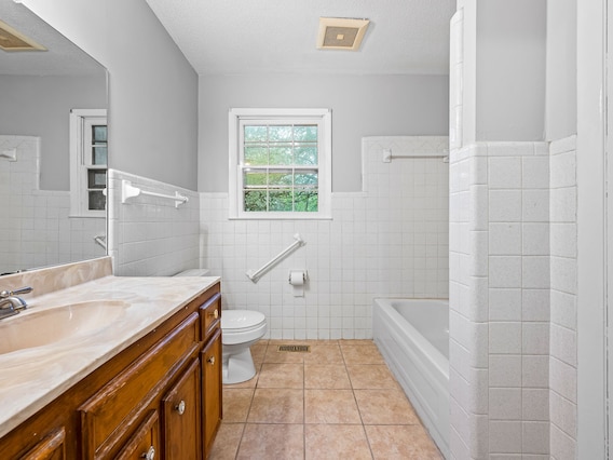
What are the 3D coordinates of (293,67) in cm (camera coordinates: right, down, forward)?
(-12, -141, 267)

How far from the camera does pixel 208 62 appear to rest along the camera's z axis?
8.46ft

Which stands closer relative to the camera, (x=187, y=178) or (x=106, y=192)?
(x=106, y=192)

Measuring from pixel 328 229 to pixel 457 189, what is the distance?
1.60 meters

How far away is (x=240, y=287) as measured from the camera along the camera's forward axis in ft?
9.06

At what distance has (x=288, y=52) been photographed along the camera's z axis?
2.45m

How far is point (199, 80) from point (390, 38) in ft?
5.45

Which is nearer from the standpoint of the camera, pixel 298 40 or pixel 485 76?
pixel 485 76

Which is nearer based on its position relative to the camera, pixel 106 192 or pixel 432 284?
pixel 106 192

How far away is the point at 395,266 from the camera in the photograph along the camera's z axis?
2.79 m

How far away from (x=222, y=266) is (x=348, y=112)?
1.78 metres

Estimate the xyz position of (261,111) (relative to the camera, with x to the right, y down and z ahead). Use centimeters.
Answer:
(-40, -106, 276)

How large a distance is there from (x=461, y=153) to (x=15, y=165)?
5.20ft

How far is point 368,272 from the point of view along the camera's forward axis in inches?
110

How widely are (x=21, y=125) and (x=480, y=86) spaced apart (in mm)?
1626

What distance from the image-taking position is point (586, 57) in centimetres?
94

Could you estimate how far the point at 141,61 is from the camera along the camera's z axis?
1815mm

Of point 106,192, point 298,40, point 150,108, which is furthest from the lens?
point 298,40

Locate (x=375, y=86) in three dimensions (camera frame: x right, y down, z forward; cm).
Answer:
(62, -129, 280)

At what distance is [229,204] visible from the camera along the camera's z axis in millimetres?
2773

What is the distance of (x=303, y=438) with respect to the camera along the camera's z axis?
5.07ft

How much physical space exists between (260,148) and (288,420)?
2173mm

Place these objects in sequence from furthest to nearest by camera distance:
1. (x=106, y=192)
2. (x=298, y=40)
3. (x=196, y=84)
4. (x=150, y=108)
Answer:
(x=196, y=84) > (x=298, y=40) > (x=150, y=108) > (x=106, y=192)
